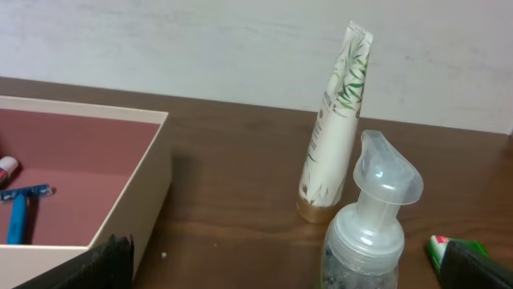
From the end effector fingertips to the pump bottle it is 8 cm.
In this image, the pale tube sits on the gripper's right.
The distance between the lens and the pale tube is 29 cm.
